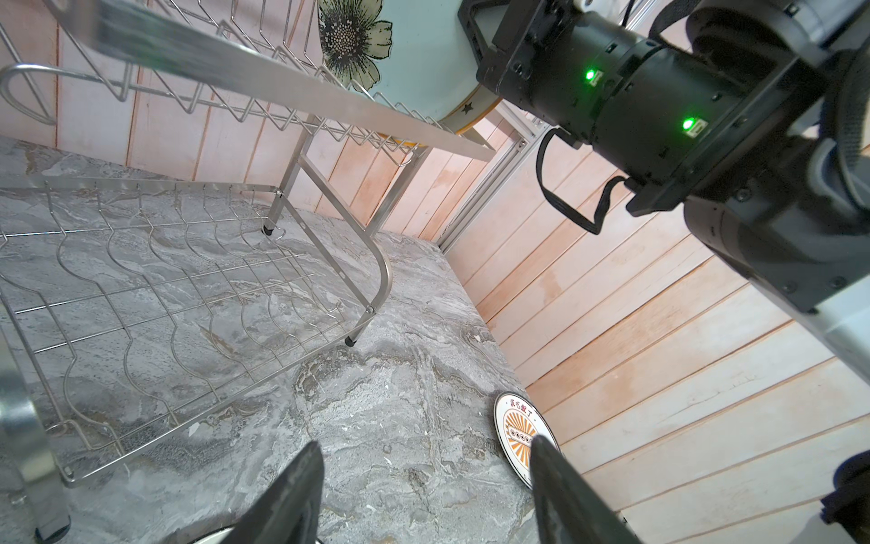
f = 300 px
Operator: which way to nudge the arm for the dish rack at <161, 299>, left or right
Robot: left
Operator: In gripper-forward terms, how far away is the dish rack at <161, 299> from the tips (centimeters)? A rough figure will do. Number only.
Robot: 23
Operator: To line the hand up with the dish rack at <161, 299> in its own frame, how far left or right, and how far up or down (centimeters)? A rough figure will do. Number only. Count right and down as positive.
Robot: [-30, 9]
